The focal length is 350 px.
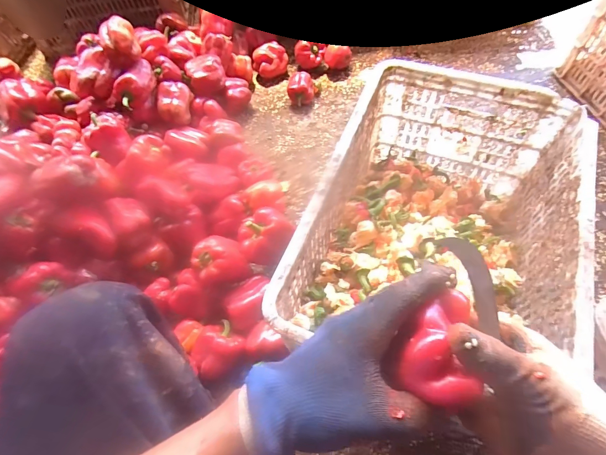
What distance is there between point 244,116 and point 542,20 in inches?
38.43

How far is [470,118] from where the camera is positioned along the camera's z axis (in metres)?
0.65

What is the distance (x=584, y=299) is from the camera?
0.40 metres

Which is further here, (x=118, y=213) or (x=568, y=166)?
(x=118, y=213)

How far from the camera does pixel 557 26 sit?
3.456 ft

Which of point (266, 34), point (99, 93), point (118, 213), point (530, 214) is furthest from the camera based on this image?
point (266, 34)

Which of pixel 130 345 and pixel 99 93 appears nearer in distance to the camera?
pixel 130 345

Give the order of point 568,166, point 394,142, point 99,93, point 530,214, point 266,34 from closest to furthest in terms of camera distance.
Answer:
point 568,166
point 530,214
point 394,142
point 99,93
point 266,34

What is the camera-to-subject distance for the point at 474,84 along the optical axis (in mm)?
598

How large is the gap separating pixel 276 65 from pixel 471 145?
638 millimetres

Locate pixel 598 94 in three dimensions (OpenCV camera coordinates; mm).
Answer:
(725, -326, 852)

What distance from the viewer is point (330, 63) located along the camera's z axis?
1.04 m

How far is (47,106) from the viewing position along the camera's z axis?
93.7 centimetres

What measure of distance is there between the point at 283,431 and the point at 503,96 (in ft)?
2.03

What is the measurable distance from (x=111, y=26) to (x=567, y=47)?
1215mm

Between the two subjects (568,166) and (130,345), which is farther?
(568,166)

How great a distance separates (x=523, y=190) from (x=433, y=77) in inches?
11.67

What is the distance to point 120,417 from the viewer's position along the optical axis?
0.902 ft

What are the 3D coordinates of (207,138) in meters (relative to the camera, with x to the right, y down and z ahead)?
(-0.246, -0.227, 0.890)

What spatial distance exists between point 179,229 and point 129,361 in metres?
0.48

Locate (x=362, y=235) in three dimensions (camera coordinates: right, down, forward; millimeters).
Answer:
(104, 14, 604)

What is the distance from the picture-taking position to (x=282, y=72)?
1073mm

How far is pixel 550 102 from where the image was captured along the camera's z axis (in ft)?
1.87
